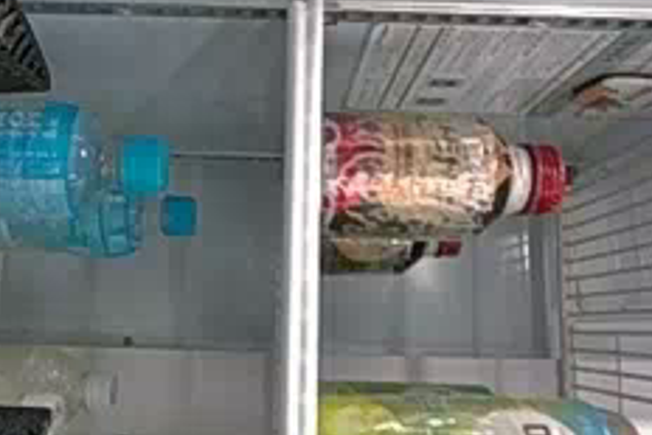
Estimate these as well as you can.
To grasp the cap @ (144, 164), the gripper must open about 2.3 cm.
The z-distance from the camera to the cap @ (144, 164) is 31.9 cm.
